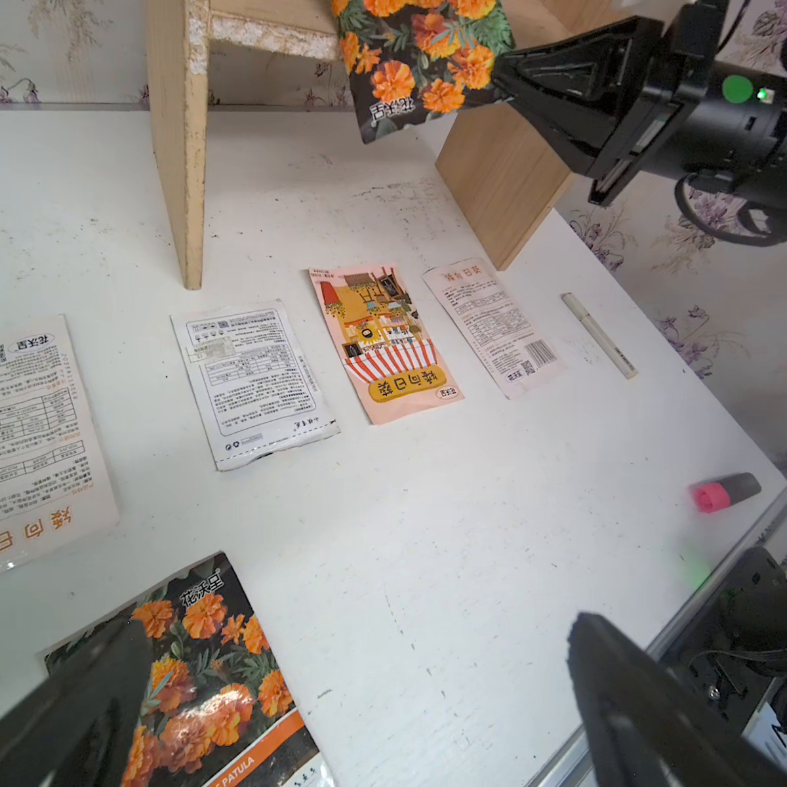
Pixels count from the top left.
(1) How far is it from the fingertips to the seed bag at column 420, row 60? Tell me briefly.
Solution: 29 cm.
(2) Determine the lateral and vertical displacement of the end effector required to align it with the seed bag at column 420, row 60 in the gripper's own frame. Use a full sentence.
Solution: The gripper should go 4 cm to the right and 13 cm up.
